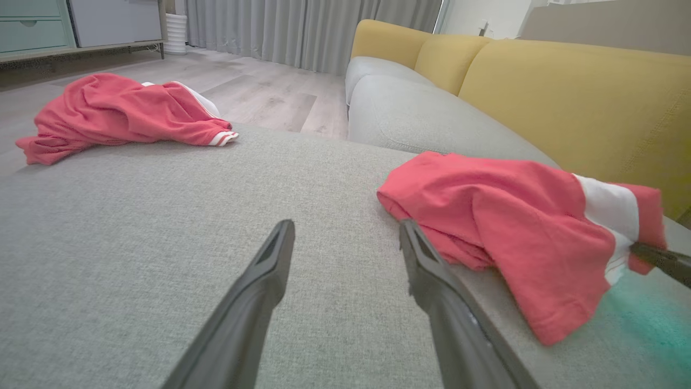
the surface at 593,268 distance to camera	18.8 cm
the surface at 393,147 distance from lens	64.2 cm
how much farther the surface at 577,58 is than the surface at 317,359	64.7 cm
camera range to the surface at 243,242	20.5 cm
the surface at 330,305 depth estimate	17.8 cm
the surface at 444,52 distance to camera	184.6 cm
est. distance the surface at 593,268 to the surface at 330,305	19.5 cm
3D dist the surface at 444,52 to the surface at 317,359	218.8 cm
